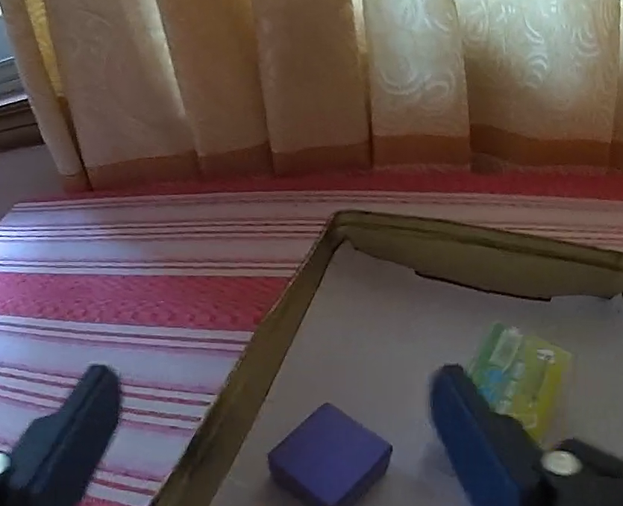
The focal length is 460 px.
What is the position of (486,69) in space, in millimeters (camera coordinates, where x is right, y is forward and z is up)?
(163, 371, 166)

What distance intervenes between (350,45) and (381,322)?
0.739ft

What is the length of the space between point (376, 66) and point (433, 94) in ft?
0.18

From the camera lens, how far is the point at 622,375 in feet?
0.68

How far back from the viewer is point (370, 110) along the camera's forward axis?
38.5cm

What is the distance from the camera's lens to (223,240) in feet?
1.15

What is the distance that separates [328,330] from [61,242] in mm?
264

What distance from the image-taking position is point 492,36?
353 millimetres

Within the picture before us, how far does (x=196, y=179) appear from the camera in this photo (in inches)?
16.88

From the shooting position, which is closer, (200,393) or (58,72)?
(200,393)

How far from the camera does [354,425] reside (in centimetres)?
18.3

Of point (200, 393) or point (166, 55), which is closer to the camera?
point (200, 393)

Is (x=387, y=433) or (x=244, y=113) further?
(x=244, y=113)

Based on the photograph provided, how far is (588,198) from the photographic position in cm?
37.2

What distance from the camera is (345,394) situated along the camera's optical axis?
0.22m

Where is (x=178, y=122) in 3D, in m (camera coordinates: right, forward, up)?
(-0.119, 0.389, 0.118)

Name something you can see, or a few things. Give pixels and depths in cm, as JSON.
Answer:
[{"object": "tray", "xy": [287, 327], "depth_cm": 23.1}, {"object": "green-yellow box", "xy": [521, 373], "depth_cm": 19.0}, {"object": "purple block", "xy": [330, 460], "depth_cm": 17.1}]

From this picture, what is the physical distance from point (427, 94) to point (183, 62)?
20.7 centimetres
